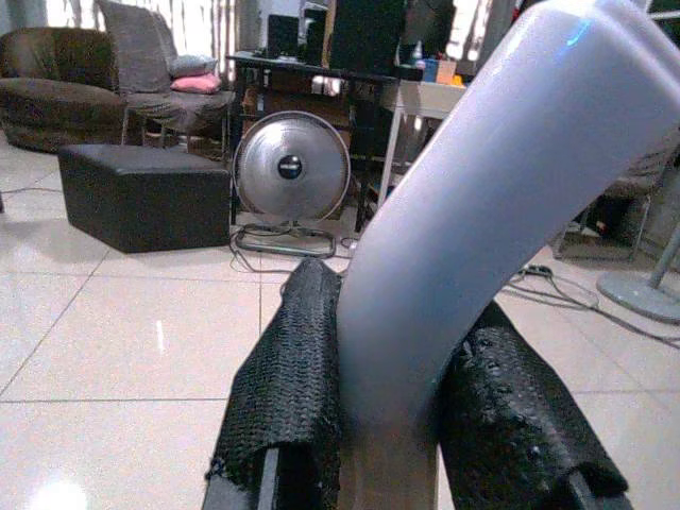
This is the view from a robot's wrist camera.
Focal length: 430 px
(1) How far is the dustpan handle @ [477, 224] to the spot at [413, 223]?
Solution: 0.4 inches
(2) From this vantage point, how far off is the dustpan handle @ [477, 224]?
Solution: 2.4 inches
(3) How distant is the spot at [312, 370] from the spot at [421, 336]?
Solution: 0.7 inches
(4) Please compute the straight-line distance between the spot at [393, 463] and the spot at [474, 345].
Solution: 1.1 inches
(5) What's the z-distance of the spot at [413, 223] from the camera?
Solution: 2.5 inches
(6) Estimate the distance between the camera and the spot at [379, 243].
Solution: 2.6 inches
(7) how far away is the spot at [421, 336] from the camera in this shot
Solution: 2.5 inches
